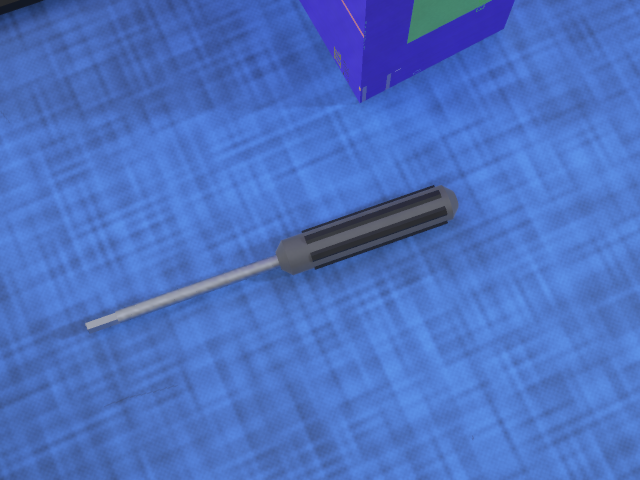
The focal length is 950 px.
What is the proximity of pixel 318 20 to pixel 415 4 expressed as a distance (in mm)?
56

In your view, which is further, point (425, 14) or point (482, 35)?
point (482, 35)

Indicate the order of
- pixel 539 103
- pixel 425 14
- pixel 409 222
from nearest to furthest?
pixel 425 14 < pixel 409 222 < pixel 539 103

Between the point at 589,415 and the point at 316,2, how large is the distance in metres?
0.155

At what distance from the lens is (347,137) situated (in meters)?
0.316

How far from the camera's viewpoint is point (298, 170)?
313 mm

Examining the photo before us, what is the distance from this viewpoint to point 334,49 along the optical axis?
0.313 metres

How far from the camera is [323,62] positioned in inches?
12.68

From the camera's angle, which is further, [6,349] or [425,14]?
[6,349]

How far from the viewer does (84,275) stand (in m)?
0.307

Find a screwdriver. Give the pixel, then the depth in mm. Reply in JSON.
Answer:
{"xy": [316, 247], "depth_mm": 295}

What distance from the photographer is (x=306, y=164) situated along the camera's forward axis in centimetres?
31.4

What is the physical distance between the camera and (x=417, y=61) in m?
0.309

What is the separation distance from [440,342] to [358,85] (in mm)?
86

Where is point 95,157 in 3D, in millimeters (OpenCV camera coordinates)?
(-75, -27, 316)

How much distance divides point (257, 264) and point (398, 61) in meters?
0.078

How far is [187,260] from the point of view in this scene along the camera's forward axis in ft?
1.008

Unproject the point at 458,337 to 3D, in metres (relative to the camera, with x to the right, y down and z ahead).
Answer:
(0.044, 0.031, 0.300)
